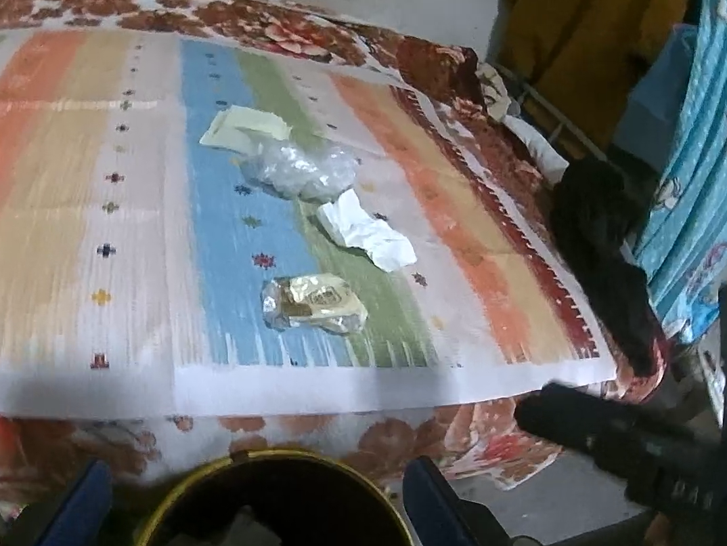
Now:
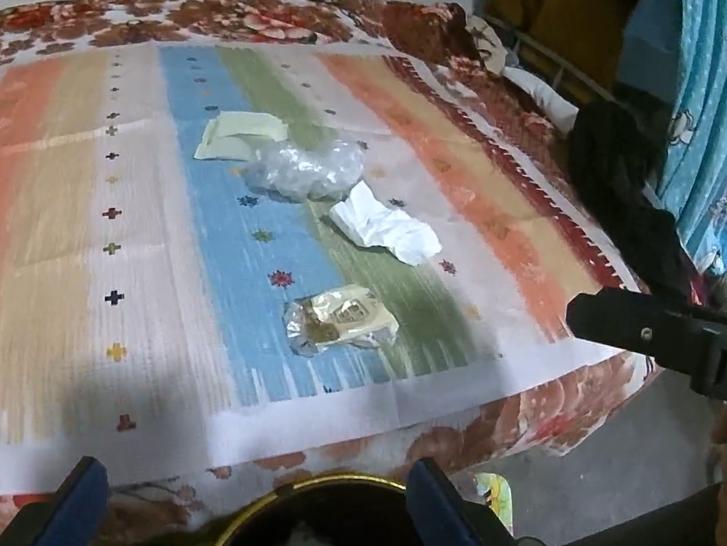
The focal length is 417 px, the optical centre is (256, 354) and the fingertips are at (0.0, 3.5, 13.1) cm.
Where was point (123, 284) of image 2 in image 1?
[116, 240]
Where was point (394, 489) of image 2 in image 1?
[349, 475]
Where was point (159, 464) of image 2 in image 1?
[126, 404]
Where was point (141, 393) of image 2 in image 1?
[118, 337]
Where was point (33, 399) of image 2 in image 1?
[13, 329]
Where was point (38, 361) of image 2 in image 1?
[23, 296]
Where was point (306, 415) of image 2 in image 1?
[271, 383]
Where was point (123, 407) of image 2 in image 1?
[99, 347]
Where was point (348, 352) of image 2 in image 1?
[317, 333]
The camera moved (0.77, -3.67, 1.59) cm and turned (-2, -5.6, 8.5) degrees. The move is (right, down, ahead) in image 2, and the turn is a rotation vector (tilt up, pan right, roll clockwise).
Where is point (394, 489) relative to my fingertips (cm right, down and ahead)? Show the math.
Match in image 1: (349, 475)
Lens distortion: too large to triangulate
Depth by eye ~ 32.6 cm
Right of the camera ~ 11.7 cm
Down from the camera ~ 11.4 cm
Offset = (right, down, depth) - fingertips = (11.7, 11.4, 32.6) - (0.0, 3.5, 13.1) = (11.7, 7.9, 19.5) cm
Would closing now pinch that exact spot? no
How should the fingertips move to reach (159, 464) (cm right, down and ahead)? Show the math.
Match in image 1: (126, 404)
Lens distortion: small
Without the rotation = (126, 404) rotated by (2, 5.6, -8.5) degrees = (177, 403)
Shift in y = 403 - 464 = -61 px
Pixels from centre = 403 - 354 = 49 px
Depth = (focal length * move down - pixels from centre * move ahead) / shift = (417 * (-3.67) - 49 * 1.59) / (-61) = (-1530.39 - 77.91) / (-61) = -1608.3 / (-61) = 26.4 cm
Right of the camera ~ -6.4 cm
Down from the camera ~ 7.3 cm
Offset = (right, down, depth) - fingertips = (-6.4, 7.3, 26.4) - (0.0, 3.5, 13.1) = (-6.4, 3.8, 13.3) cm
Would closing now pinch that exact spot? no
